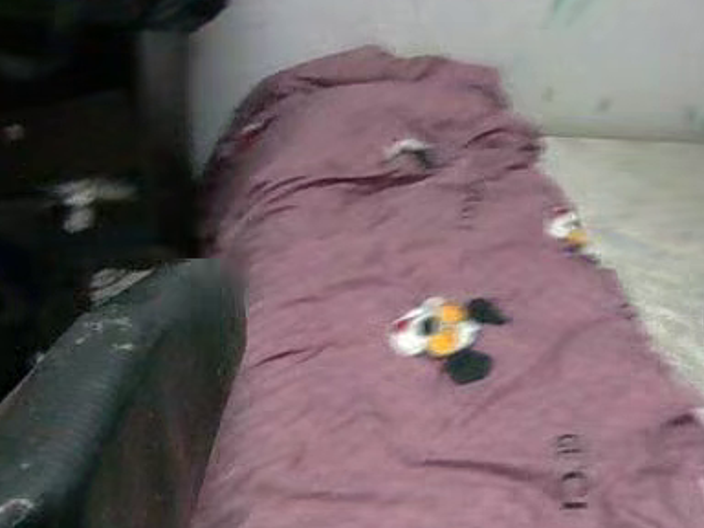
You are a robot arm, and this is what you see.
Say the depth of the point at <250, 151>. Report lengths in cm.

About 115.5cm

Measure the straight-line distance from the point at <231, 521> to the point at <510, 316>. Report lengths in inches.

About 14.5in

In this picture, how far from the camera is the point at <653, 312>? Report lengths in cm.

About 85.2cm

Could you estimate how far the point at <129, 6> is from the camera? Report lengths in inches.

About 34.9in

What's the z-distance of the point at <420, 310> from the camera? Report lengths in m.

About 0.799m

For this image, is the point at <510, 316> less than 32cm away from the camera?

No

